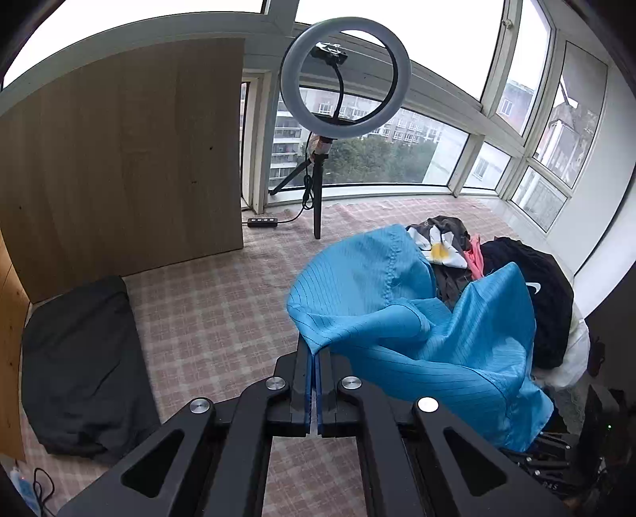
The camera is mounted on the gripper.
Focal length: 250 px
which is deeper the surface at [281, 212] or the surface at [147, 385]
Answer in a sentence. Ranking the surface at [281, 212] and the surface at [147, 385] by depth, the farther comes out as the surface at [281, 212].
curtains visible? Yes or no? no
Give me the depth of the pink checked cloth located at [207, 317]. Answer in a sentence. Along the camera's viewing axis, the pink checked cloth located at [207, 317] is 349 millimetres out.
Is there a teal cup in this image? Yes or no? no
